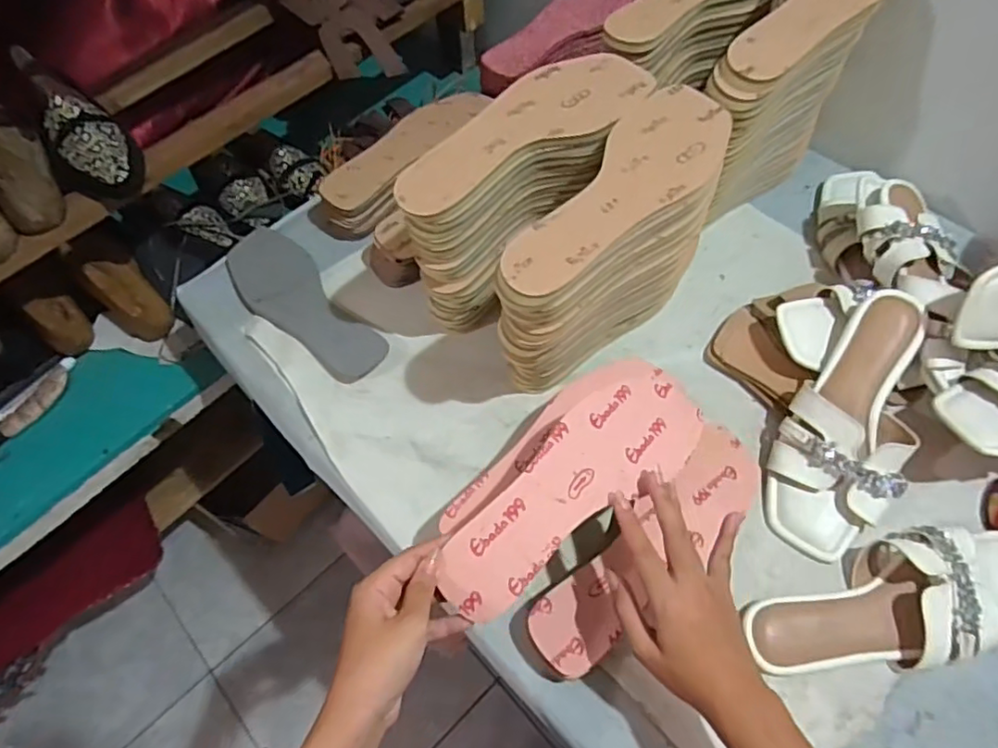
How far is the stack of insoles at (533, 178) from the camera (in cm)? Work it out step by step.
Opposite edges: (637, 64), (435, 316)
Actual span ≈ 29.8 cm
Apparent span = √((637 − 435)² + (316 − 64)²) = 323 px
Focal length ≈ 600 px
Distance from the camera = focal length × actual span ÷ apparent span = 600 × 29.8 ÷ 323 = 55.4 cm
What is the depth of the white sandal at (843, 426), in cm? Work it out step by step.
Opposite edges: (919, 302), (796, 550)
Actual span ≈ 23.9 cm
Apparent span = √((919 − 796)² + (550 − 302)²) = 277 px
Distance from the camera = focal length × actual span ÷ apparent span = 600 × 23.9 ÷ 277 = 51.8 cm
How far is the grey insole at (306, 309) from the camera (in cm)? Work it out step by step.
Opposite edges: (241, 240), (363, 377)
Actual span ≈ 19.5 cm
Apparent span = √((363 − 241)² + (377 − 240)²) = 183 px
Distance from the camera = focal length × actual span ÷ apparent span = 600 × 19.5 ÷ 183 = 63.9 cm
